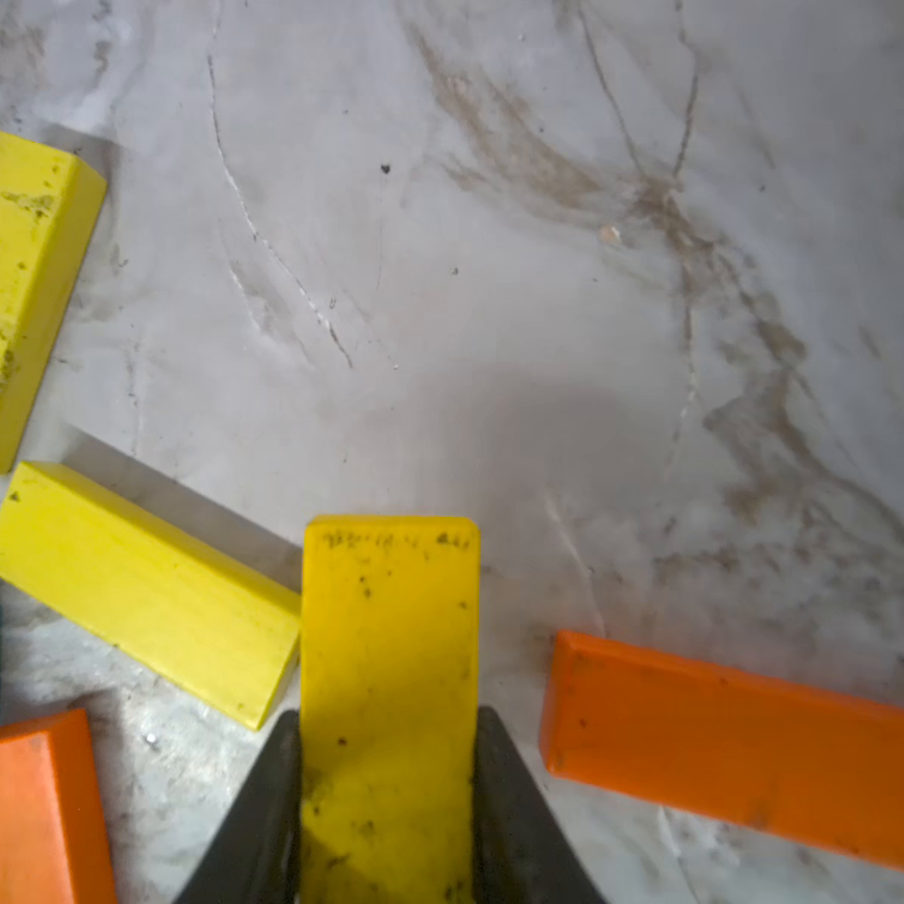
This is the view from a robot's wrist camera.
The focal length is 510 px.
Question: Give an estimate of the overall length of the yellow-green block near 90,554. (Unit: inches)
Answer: 3 inches.

